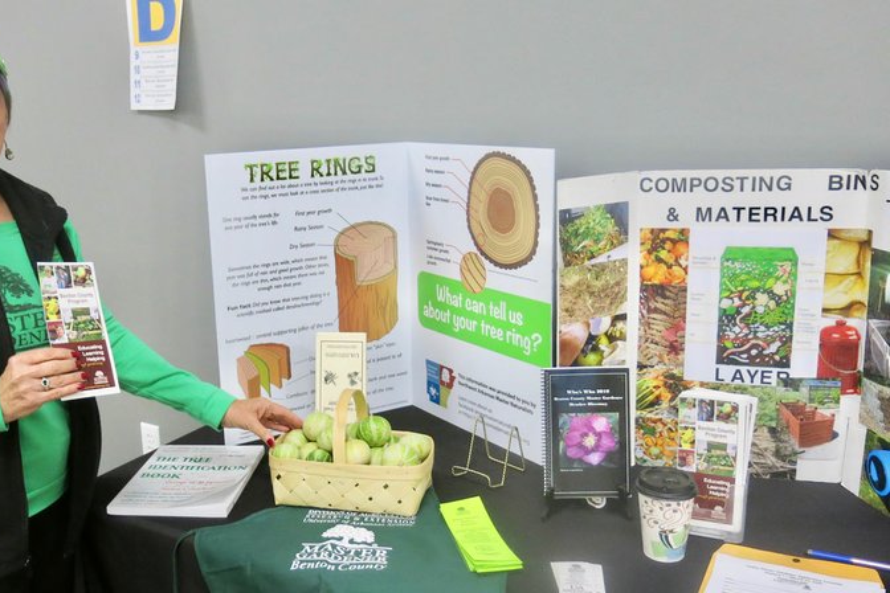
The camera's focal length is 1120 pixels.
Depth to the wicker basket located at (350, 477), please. 181.1 centimetres
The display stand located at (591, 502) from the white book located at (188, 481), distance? 71.0 centimetres
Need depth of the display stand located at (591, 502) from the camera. 184.8 centimetres
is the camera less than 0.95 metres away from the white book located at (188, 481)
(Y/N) N
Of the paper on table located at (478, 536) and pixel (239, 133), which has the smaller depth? The paper on table located at (478, 536)
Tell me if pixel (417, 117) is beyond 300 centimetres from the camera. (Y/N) N
